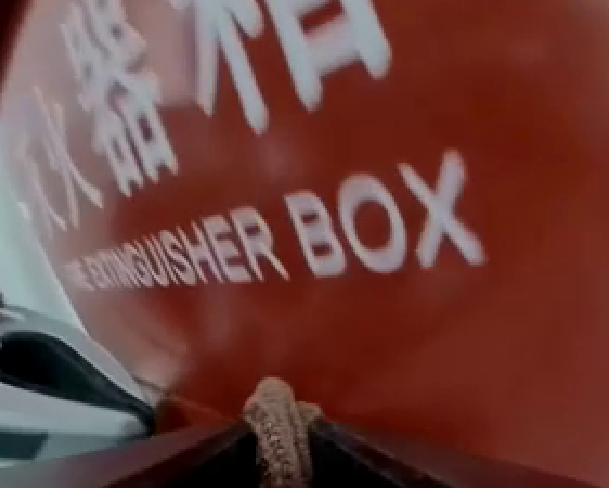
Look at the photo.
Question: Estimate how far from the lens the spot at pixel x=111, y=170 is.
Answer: Approximately 4.3 inches.

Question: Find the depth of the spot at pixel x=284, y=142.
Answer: Roughly 2.7 inches.

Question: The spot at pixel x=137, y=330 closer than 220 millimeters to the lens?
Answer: yes

